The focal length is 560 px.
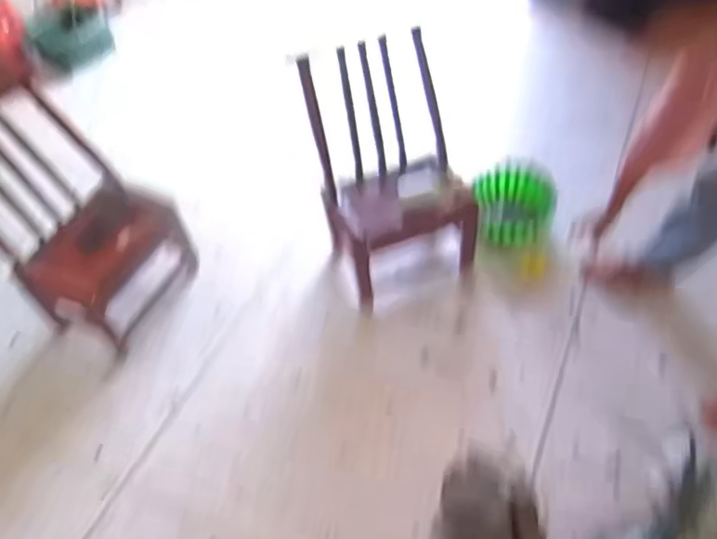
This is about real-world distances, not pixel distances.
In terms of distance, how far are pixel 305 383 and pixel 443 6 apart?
165.7cm

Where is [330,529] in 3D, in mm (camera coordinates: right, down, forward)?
(-65, 593, 1286)

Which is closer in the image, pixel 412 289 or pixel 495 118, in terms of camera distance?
pixel 412 289

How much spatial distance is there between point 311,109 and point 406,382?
0.776 meters

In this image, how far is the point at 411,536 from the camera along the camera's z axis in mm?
1262

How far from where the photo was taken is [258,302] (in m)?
1.705

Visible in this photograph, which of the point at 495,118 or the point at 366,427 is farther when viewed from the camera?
the point at 495,118

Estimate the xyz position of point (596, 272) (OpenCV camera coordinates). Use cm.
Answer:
(70.3, 1.0, 166.1)

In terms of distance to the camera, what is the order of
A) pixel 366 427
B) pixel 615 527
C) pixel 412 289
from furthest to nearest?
pixel 412 289 → pixel 366 427 → pixel 615 527

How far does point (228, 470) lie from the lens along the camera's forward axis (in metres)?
1.398

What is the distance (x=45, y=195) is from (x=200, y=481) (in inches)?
36.41

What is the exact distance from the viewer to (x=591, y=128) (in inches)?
83.06

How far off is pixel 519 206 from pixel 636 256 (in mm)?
372

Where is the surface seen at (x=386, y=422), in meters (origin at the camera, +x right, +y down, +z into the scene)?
(0.073, 0.391, 1.441)

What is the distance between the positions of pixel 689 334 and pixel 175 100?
208.3cm

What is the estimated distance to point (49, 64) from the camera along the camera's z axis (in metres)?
2.418

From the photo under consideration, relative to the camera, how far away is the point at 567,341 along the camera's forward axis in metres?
1.551

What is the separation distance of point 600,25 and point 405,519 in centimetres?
178.9

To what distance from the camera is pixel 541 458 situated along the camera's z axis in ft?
4.439

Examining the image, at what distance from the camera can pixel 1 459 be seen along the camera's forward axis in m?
1.449

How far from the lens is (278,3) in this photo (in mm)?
2364

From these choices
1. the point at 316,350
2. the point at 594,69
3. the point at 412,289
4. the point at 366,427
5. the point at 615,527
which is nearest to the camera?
the point at 615,527

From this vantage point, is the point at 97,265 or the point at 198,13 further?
the point at 198,13
